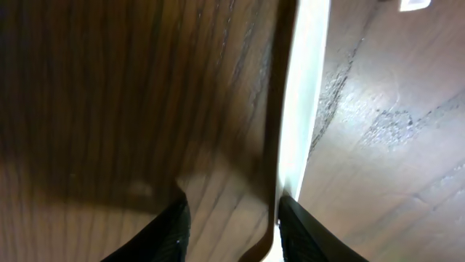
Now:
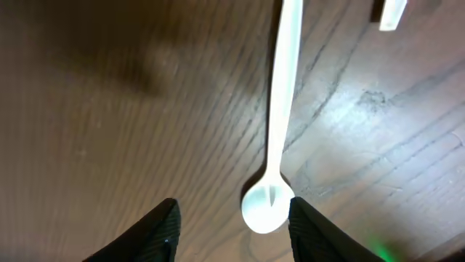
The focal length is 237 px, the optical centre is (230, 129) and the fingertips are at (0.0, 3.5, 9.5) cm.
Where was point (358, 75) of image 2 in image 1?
[369, 85]
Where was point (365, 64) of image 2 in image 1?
[377, 69]
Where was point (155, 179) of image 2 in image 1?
out of view
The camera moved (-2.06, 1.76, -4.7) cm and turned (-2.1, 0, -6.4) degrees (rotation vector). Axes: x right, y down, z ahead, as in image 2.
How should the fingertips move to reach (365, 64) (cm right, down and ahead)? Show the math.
Match in image 1: (377, 69)
Lens distortion: small
Without the rotation = (377, 69) rotated by (2.1, 0, 6.4) degrees = (385, 77)
Shift in x = 385 - 365 = 20 px
Pixels from centre = 385 - 230 = 155 px
Depth = (focal length · move right - pixels from centre · move ahead) / shift = (237 · (-2.06) - 155 · (-4.7)) / 20 = (-488.22 - (-728.5)) / 20 = 240.28 / 20 = 12.0 cm
Right of the camera = (x - centre x) · depth / focal length = (365 - 230) · 12.0 / 237 = 6.8 cm
Down from the camera = (y - centre y) · depth / focal length = (64 - 129) · 12.0 / 237 = -3.3 cm
From the fingertips = (right, down, depth) - fingertips = (6.8, -3.3, 12.0) - (0.0, 3.5, 9.5) = (6.8, -6.8, 2.5) cm
Would the fingertips close on that exact spot? no
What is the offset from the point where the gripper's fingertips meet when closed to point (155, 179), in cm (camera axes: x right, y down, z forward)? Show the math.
Match in image 1: out of view, so can't triangulate
Depth ≈ 15.7 cm
Right of the camera = (x - centre x) · depth / focal length = (155 - 230) · 15.7 / 237 = -5.0 cm
Down from the camera = (y - centre y) · depth / focal length = (179 - 129) · 15.7 / 237 = 3.3 cm
From the fingertips = (right, down, depth) - fingertips = (-5.0, 3.3, 15.7) - (0.0, 3.5, 9.5) = (-5.0, -0.2, 6.2) cm
Would the fingertips close on that exact spot? no
